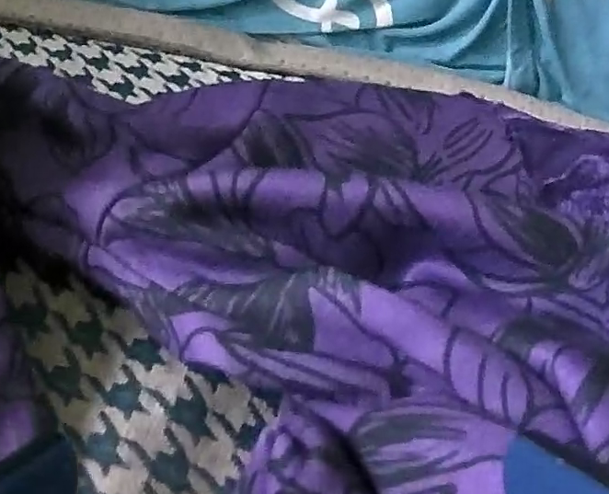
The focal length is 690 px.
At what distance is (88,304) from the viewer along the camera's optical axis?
261 mm

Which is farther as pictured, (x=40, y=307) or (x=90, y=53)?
(x=90, y=53)

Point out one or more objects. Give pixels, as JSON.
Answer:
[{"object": "purple garment", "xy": [377, 291]}]

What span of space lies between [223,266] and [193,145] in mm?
64

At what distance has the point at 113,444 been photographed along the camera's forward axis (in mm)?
221

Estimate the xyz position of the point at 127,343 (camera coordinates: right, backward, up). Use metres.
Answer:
(-0.067, -0.251, -0.036)

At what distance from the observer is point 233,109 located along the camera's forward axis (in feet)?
0.942

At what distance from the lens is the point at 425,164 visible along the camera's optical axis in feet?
0.930

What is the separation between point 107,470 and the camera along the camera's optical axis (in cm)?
21.3

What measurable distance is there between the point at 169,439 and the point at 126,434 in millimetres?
15

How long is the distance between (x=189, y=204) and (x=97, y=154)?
4.2cm

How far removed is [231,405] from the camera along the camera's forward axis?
240mm

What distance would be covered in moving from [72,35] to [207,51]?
8.7 cm

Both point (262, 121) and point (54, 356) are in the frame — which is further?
point (262, 121)

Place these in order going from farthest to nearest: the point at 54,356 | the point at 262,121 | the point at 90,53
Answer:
the point at 90,53 > the point at 262,121 > the point at 54,356

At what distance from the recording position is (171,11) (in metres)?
0.416

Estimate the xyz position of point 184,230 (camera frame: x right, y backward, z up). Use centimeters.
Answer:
(-4.2, -24.1, 0.6)

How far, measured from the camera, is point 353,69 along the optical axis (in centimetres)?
40.5
